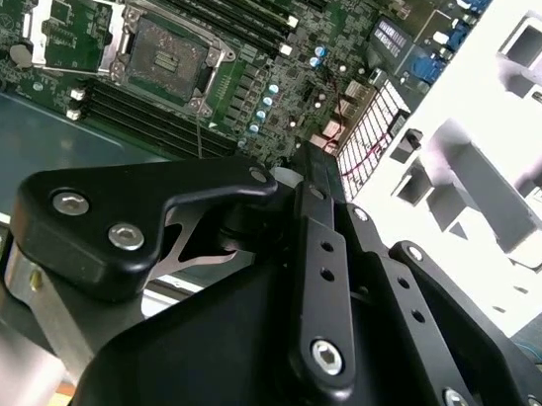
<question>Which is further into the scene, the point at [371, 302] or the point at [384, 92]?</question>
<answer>the point at [384, 92]</answer>
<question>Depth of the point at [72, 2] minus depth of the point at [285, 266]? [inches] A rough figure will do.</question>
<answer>9 inches</answer>
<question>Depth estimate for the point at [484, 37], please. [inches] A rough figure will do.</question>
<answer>7 inches</answer>
